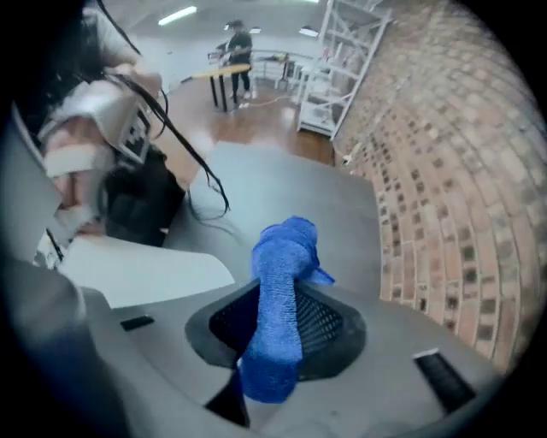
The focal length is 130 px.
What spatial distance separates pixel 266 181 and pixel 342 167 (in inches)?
52.28

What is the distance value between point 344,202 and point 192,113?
11.631 ft

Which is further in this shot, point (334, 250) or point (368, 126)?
point (368, 126)

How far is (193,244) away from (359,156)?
55.49 inches

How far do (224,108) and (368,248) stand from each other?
3224mm

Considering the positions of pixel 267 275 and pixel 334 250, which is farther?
pixel 334 250

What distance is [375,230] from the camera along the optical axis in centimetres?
43.9

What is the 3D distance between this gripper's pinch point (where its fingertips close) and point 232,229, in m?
0.333

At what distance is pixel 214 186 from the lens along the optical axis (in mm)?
464

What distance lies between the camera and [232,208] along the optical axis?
446mm

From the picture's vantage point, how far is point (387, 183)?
0.621 meters

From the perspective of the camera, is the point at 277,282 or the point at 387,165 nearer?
the point at 277,282

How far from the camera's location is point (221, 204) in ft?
1.444

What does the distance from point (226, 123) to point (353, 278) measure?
2.794 meters

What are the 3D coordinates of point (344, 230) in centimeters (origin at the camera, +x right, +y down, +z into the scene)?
(25.9, 5.2, 43.5)

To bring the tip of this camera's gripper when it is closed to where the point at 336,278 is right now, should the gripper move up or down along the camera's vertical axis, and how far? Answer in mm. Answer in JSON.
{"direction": "down", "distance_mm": 147}

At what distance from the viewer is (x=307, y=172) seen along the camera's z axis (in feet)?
1.744

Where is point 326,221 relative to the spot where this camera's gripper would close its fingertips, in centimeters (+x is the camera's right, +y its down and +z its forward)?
(19.8, -3.3, 33.9)

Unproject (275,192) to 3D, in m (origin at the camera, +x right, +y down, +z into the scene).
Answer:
(0.006, -0.093, 0.483)

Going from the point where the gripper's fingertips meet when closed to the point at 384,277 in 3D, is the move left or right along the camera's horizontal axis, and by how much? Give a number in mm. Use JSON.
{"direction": "right", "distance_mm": 419}

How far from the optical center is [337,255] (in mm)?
399

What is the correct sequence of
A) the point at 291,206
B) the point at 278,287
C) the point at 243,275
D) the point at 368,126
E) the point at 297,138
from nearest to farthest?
the point at 278,287
the point at 243,275
the point at 291,206
the point at 368,126
the point at 297,138

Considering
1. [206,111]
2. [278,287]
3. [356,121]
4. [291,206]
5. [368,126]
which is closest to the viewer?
[278,287]

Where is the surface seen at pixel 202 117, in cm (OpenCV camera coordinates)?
(-150.2, -206.5, 208.5)

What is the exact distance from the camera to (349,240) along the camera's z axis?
420 millimetres

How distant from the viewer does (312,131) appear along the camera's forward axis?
197.2 centimetres

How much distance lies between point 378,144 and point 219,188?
44.08 inches
